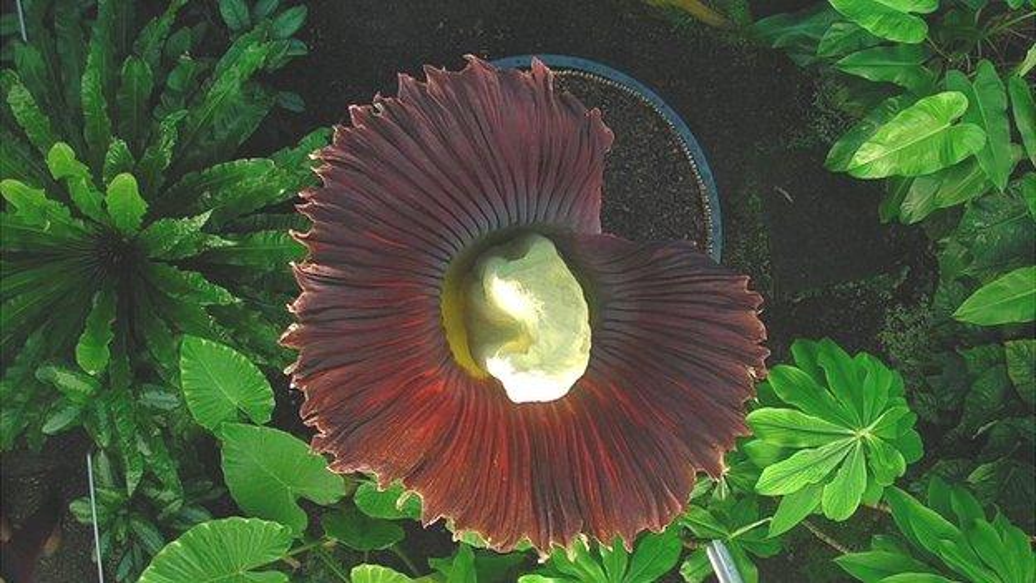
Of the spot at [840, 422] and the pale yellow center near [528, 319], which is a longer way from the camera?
The spot at [840, 422].
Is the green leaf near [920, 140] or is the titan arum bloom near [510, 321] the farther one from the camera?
The green leaf.
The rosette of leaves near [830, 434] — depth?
Around 3.79 m.
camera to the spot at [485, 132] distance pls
Around 3.07 m.
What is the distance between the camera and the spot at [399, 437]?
Around 3.11 m.
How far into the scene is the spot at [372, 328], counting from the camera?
Around 3.04 m.
